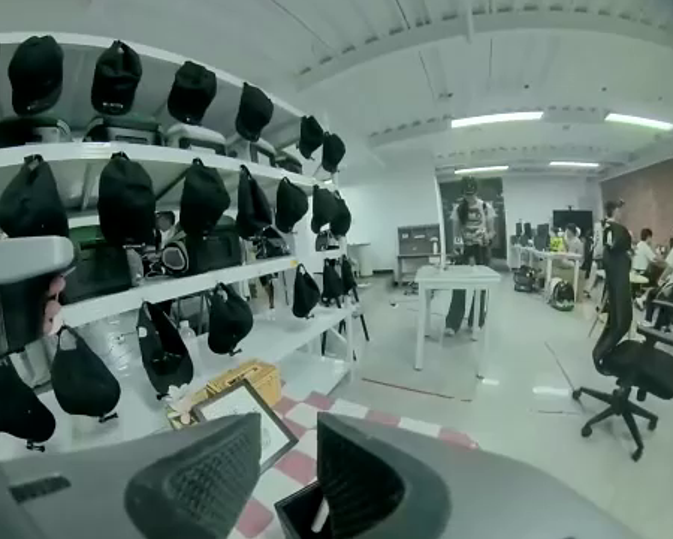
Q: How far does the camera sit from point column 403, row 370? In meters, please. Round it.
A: 1.8
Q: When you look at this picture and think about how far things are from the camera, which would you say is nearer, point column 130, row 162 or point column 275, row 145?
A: point column 130, row 162
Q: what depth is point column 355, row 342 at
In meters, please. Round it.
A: 2.4
